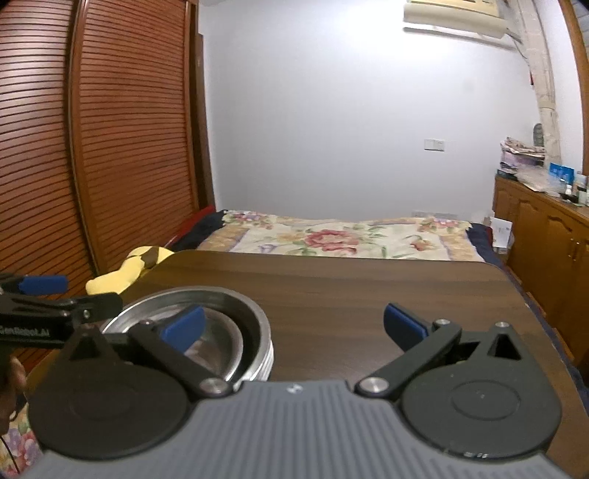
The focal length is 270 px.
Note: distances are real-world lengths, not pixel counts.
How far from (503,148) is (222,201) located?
2606 millimetres

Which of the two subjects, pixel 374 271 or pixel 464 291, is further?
pixel 374 271

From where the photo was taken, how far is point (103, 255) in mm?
819

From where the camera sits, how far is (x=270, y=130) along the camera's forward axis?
2.164 metres

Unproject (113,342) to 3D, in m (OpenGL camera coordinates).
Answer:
(-0.060, -0.032, -0.069)

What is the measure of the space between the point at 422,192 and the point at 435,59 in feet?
3.780

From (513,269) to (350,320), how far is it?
191.7 centimetres

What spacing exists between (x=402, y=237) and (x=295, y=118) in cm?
139.7

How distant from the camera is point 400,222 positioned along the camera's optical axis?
142.8cm

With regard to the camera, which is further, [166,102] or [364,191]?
[364,191]

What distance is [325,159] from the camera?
2153 millimetres

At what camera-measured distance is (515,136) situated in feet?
5.281

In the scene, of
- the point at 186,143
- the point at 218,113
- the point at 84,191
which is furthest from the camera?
the point at 218,113

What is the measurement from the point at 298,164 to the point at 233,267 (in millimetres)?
1868

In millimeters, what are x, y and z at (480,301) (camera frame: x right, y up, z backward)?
(276, -87, -332)

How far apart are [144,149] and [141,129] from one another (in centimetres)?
9.0

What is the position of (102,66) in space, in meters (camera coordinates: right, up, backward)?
(-0.719, 0.652, -0.646)

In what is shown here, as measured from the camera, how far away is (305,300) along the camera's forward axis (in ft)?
1.262

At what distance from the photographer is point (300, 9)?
1663 millimetres

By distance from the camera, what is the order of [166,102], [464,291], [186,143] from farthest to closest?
[186,143]
[166,102]
[464,291]

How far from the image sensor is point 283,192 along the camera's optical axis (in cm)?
235.0

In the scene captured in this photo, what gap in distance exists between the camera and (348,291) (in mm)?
399

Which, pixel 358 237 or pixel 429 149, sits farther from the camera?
pixel 429 149
